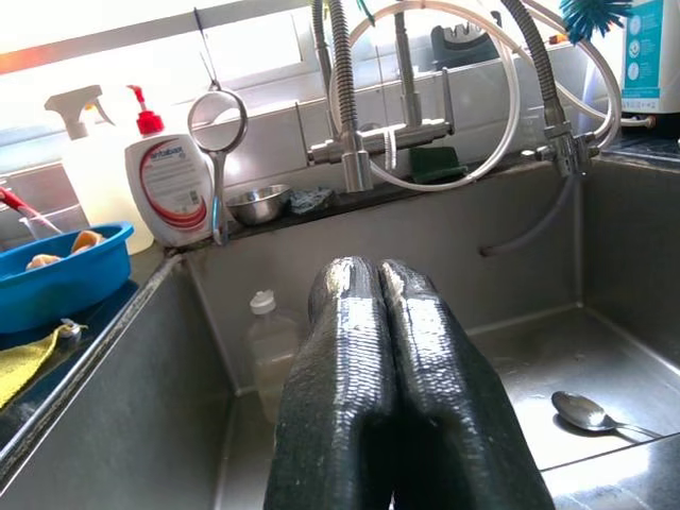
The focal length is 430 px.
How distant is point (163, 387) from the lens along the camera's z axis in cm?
38.5

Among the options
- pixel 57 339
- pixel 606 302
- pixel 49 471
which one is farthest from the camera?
pixel 606 302

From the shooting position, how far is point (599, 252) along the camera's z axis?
0.546 m

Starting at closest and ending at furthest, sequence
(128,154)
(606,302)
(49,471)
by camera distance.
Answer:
1. (49,471)
2. (128,154)
3. (606,302)

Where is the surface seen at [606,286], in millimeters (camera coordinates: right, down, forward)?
(343, 45, 547)

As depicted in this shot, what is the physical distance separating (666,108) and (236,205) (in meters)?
0.517

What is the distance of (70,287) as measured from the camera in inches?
14.29

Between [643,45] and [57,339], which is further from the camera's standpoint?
[643,45]

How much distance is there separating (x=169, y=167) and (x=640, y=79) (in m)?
0.580

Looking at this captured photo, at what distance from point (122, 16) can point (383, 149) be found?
0.365 metres

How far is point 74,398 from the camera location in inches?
10.43

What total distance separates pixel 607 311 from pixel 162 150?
0.602 m

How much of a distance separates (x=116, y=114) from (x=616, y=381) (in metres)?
0.666

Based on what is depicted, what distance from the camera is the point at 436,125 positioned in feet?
1.767

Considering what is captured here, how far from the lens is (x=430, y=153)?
0.581 m

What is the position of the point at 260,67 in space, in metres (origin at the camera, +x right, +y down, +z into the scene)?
(-0.120, -0.267, 0.607)

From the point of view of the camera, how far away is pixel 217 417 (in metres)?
0.505

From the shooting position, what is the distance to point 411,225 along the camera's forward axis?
1.832 ft

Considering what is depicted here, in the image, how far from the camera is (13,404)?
0.837 ft

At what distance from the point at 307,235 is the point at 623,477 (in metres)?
0.444

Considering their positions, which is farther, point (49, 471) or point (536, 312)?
point (536, 312)

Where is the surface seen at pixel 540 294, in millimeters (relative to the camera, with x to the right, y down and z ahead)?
(286, 62, 612)

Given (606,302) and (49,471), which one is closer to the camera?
(49,471)
